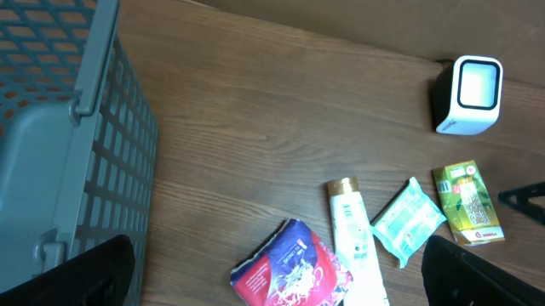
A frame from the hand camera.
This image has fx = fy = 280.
point x=266, y=275 vs point x=174, y=149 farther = Point x=174, y=149
point x=117, y=291/point x=353, y=17 farther from lens = Point x=353, y=17
direct distance point x=174, y=149–point x=470, y=113 = 0.52 m
point x=266, y=275 to point x=353, y=17 straight line = 0.49 m
camera depth of point x=470, y=113 = 0.47 m
farther target (point x=66, y=119, point x=519, y=210) = Point x=66, y=119
Euclidean point x=66, y=119–point x=117, y=291 = 0.49 m
